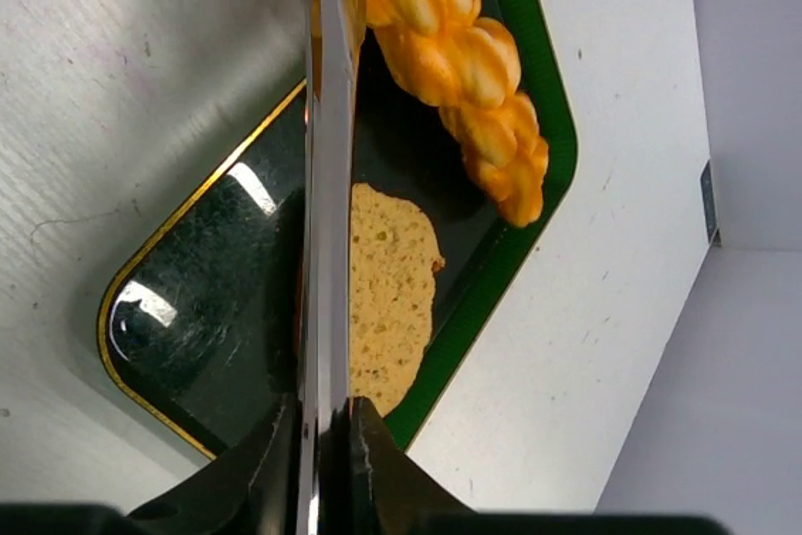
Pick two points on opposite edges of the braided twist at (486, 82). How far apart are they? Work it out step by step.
Actual size ≈ 4.5 cm
Endpoints: (440, 118), (517, 58)
Size in pixels = √((517 - 440)² + (118 - 58)²) = 98 px
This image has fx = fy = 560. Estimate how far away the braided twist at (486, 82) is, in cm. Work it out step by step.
Distance = focal length · actual size / size in pixels = 560 · 4.5 / 98 = 25.7 cm
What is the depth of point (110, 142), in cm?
19.8
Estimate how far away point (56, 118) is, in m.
0.185
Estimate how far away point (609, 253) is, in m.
0.502
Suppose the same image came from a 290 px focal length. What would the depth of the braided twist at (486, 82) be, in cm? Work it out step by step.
Distance = focal length · actual size / size in pixels = 290 · 4.5 / 98 = 13.3 cm
